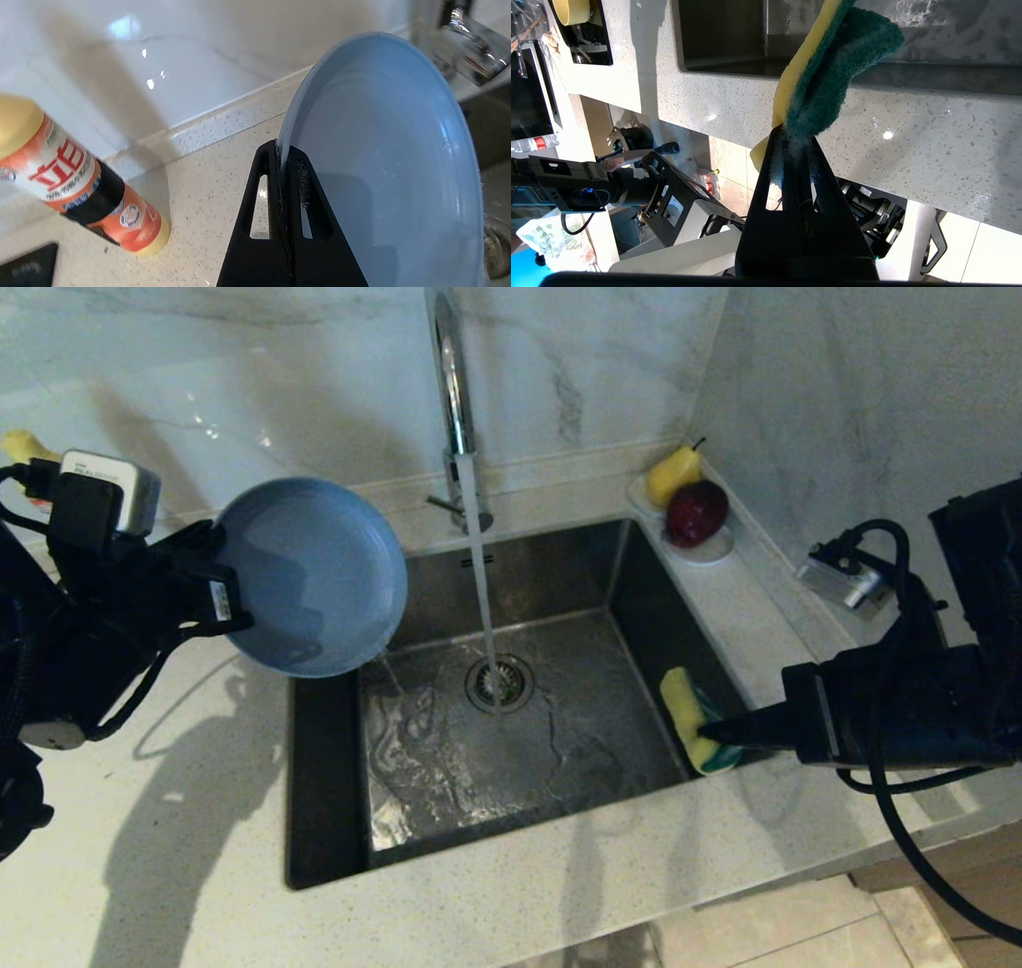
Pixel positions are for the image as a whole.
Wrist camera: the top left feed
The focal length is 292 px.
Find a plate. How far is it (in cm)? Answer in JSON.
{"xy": [388, 169], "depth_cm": 19.1}
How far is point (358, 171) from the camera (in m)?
0.179
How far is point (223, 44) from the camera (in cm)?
34.0
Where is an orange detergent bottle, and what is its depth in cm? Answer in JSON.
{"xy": [66, 179], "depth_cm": 22.7}
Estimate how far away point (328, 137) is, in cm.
16.6
